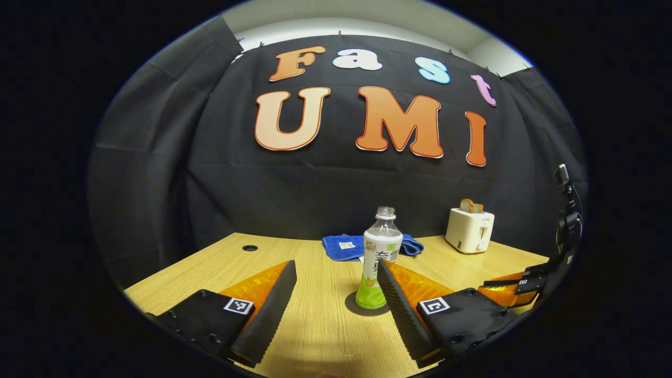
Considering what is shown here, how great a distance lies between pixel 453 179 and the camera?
61.7 centimetres

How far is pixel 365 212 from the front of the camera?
2.068 feet

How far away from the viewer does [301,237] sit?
2.090 feet

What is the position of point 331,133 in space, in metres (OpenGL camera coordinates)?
(-0.015, 0.249, -0.586)

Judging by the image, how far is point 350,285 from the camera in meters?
0.34

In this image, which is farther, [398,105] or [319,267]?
[398,105]

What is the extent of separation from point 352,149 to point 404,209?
33.9 cm

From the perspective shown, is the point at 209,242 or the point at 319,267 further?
the point at 209,242

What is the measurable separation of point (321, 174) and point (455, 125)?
68.7cm

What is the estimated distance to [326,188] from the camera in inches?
23.99

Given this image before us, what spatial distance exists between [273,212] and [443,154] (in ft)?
2.51

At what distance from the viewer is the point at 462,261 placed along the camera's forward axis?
1.318 feet

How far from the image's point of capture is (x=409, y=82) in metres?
0.57

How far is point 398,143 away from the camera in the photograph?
0.58 m

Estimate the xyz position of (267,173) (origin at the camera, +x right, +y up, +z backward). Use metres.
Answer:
(-0.259, 0.082, -0.600)

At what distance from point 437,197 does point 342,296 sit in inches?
23.06

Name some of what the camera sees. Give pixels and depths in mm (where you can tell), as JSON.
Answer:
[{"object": "uncapped water bottle", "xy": [377, 254]}, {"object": "dark round coaster", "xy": [353, 307], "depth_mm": 251}]

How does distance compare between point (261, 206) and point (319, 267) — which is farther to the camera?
point (261, 206)
